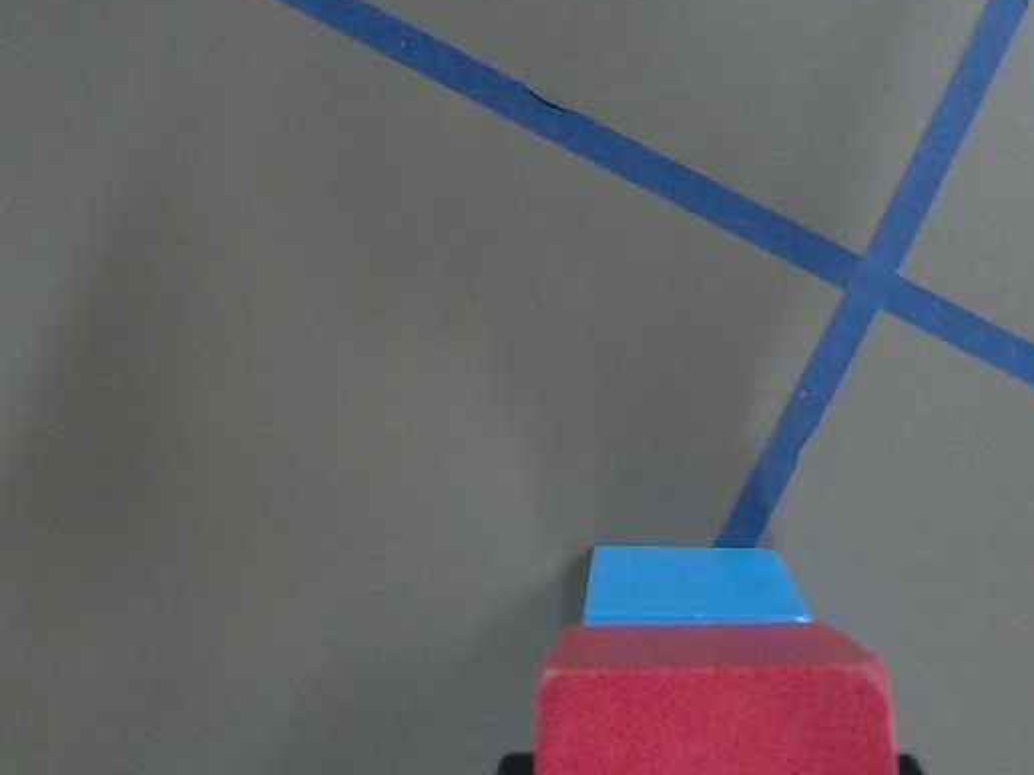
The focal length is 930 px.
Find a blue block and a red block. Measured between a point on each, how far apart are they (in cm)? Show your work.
Blue block: at (617, 593), depth ≈ 20.7 cm
Red block: at (639, 699), depth ≈ 13.6 cm
Offset in the image plane ≈ 0.9 cm
Depth offset = 20.7 − 13.6 = 7.1 cm
Distance = √(offset in the image plane² + depth offset²) = √(0.9² + 7.1²) = 7.2 cm
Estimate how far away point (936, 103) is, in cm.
24.2
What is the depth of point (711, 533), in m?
0.246
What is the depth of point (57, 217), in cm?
24.6
